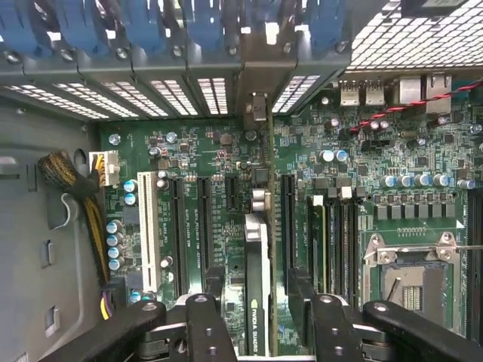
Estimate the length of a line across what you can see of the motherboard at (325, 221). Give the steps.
True size ≈ 27.1 cm
Endpoints: (109, 236), (468, 212)
Size in pixels = √((468 − 109)² + (236 − 212)²) = 360 px
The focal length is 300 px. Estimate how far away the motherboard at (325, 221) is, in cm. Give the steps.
Depth = focal length × true size / size in pixels = 300 × 27.1 / 360 = 22.6 cm
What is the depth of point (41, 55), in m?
0.107
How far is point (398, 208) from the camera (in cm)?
21.8
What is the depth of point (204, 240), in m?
0.222
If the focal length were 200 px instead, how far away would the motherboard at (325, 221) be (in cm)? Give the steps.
Depth = focal length × true size / size in pixels = 200 × 27.1 / 360 = 15.1 cm
